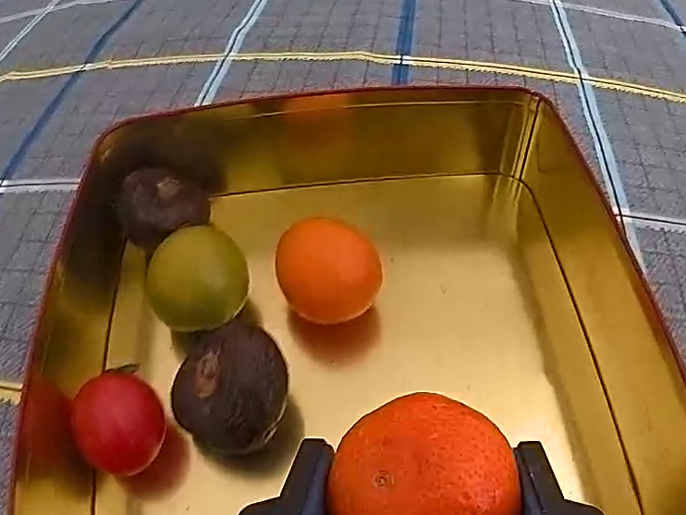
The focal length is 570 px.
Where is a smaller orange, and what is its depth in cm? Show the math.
Position in the image: (331, 275)
Edge pixels: (275, 270), (382, 270)
Apparent size = 382 - 275 = 107 px
Actual size ~ 3.6 cm
Depth = focal length * actual size / apparent size = 570 * 3.6 / 107 = 19.2 cm
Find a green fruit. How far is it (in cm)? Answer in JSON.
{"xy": [197, 284], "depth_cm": 17.4}
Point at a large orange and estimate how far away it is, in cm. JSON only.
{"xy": [423, 480], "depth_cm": 9.6}
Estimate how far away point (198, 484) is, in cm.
16.6
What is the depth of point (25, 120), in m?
0.267
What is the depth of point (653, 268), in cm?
22.7
